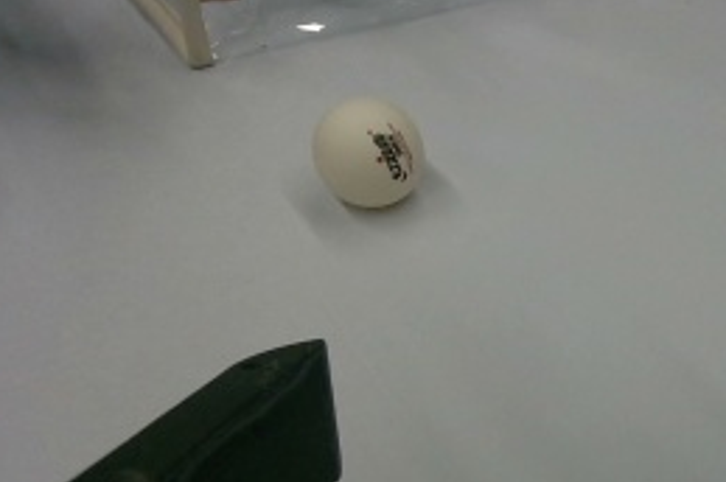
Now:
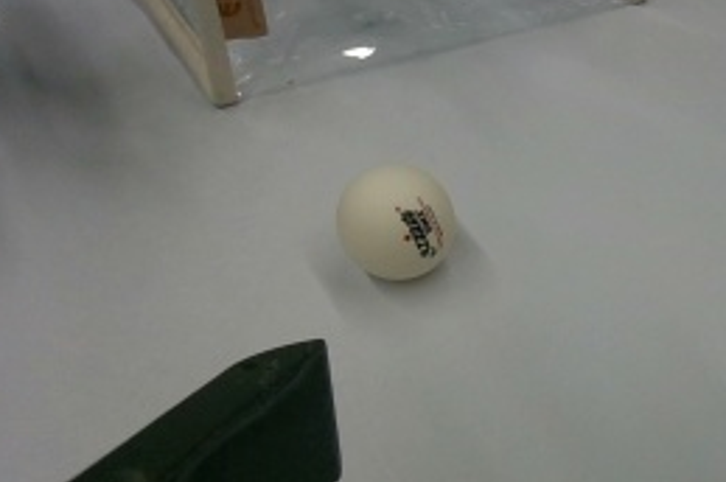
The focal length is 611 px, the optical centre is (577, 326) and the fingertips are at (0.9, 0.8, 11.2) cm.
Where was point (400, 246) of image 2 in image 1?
[373, 169]
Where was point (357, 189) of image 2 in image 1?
[331, 119]
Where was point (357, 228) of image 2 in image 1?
[332, 157]
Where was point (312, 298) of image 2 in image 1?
[291, 228]
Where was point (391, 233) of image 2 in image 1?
[364, 158]
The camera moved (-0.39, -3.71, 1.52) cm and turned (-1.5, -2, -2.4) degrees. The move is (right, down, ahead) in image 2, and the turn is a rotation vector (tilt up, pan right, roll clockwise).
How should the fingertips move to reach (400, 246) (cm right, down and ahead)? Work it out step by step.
In image 1: (373, 169)
Lens distortion: small
With the camera's turn undone = (373, 169) rotated by (1.5, 2, 2.4) degrees = (402, 146)
Shift in y = 146 - 246 = -100 px
Pixels from centre = 146 - 326 = -180 px
Depth = (focal length · move down - pixels from centre · move ahead) / shift = (611 · (-3.71) - (-180) · 1.52) / (-100) = (-2266.81 - (-273.6)) / (-100) = -1993.21 / (-100) = 19.9 cm
Right of the camera = (x - centre x) · depth / focal length = (400 - 577) · 19.9 / 611 = -5.8 cm
Down from the camera = (y - centre y) · depth / focal length = (246 - 326) · 19.9 / 611 = -2.6 cm
From the fingertips = (right, down, depth) - fingertips = (-5.8, -2.6, 19.9) - (0.9, 0.8, 11.2) = (-6.7, -3.4, 8.7) cm
Is that point where the fingertips would close? no
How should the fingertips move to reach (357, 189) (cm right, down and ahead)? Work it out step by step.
In image 1: (331, 119)
Lens distortion: small
With the camera's turn undone = (331, 119) rotated by (1.5, 2, 2.4) degrees = (362, 94)
Shift in y = 94 - 189 = -95 px
Pixels from centre = 94 - 326 = -232 px
Depth = (focal length · move down - pixels from centre · move ahead) / shift = (611 · (-3.71) - (-232) · 1.52) / (-95) = (-2266.81 - (-352.64)) / (-95) = -1914.17 / (-95) = 20.1 cm
Right of the camera = (x - centre x) · depth / focal length = (357 - 577) · 20.1 / 611 = -7.2 cm
Down from the camera = (y - centre y) · depth / focal length = (189 - 326) · 20.1 / 611 = -4.5 cm
From the fingertips = (right, down, depth) - fingertips = (-7.2, -4.5, 20.1) - (0.9, 0.8, 11.2) = (-8.1, -5.3, 8.9) cm
Is that point where the fingertips would close? no
